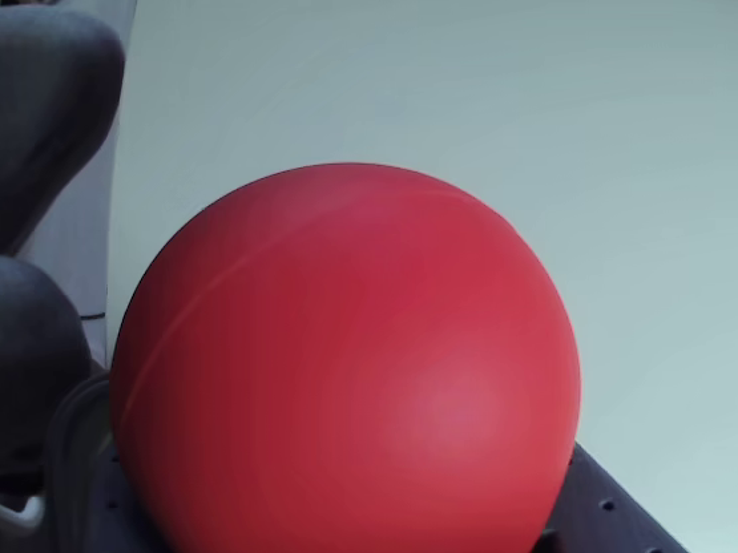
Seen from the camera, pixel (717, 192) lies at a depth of 30.8 centimetres.
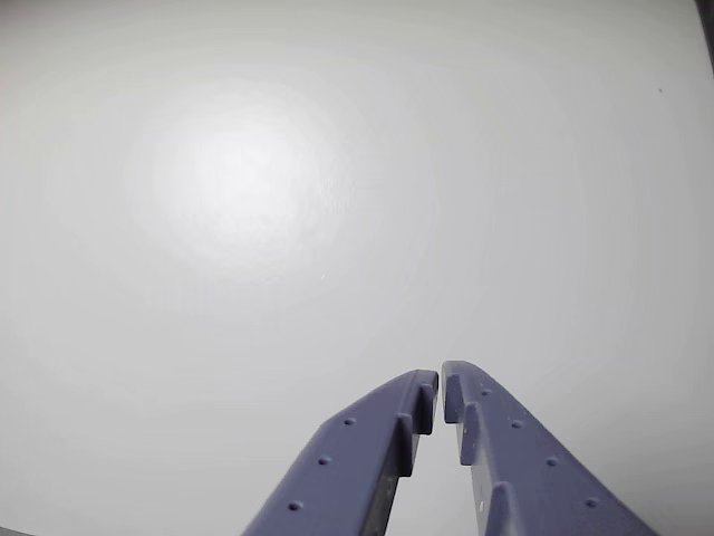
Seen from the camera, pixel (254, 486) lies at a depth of 29.8 centimetres.
